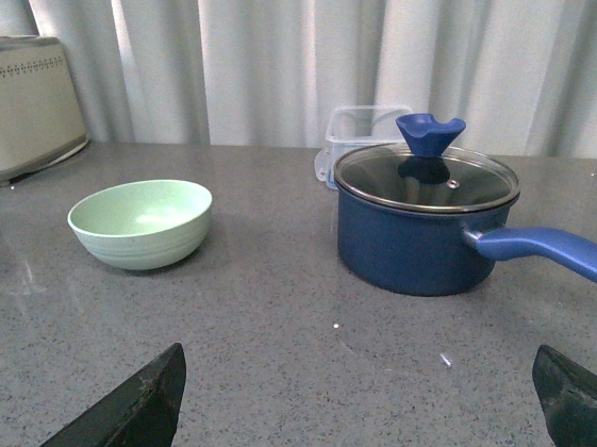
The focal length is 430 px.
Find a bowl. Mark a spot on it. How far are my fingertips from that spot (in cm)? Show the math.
Where the fingertips would meet: pixel (349, 355), depth ≈ 10.0 cm
Bowl: pixel (142, 224), depth ≈ 46.3 cm
Forward = object depth − fingertip depth = 46.3 − 10.0 = 36.3 cm
Right of the fingertips ≈ -19.9 cm
Down from the fingertips ≈ -6.3 cm
Total distance = √(forward² + right² + down²) = √(36.3² + (-19.9)² + (-6.3)²) = 41.9 cm
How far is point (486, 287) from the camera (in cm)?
38.9
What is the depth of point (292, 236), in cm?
47.5
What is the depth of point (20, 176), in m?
0.64
